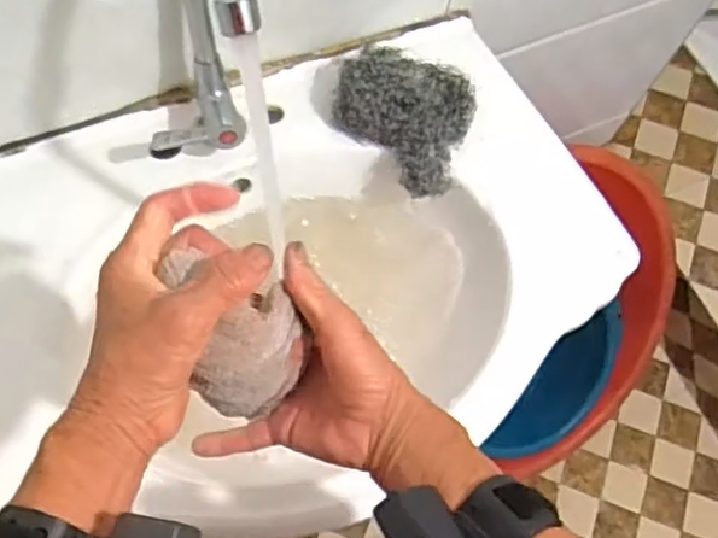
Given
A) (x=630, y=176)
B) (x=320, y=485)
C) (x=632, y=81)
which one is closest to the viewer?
(x=320, y=485)

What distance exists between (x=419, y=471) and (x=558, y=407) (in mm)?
900

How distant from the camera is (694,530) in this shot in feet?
4.23

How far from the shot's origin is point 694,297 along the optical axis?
1265 mm

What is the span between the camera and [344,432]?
427 millimetres

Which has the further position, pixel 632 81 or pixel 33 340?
pixel 632 81

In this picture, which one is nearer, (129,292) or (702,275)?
(129,292)

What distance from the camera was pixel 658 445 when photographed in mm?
1364

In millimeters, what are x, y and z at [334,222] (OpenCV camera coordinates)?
(-23, -45, 720)

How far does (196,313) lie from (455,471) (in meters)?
0.16

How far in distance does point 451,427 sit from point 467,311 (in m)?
0.28

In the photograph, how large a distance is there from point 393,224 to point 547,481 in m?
0.76

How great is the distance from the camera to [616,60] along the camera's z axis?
119.6 cm

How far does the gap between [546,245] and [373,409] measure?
0.980 feet

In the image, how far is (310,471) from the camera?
0.55 m

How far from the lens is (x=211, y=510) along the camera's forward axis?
0.53 m

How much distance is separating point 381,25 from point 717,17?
1.33 metres

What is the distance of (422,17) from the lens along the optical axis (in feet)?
2.51

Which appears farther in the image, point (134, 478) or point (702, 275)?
point (702, 275)

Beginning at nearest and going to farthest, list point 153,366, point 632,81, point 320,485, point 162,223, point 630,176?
point 153,366 < point 162,223 < point 320,485 < point 630,176 < point 632,81

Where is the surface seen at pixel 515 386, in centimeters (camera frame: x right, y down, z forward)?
(12.7, 9.5, 60.5)

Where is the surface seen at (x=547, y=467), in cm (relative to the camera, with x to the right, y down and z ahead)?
(31.6, 33.4, 126.2)

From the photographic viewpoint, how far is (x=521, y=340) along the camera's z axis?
0.62 meters
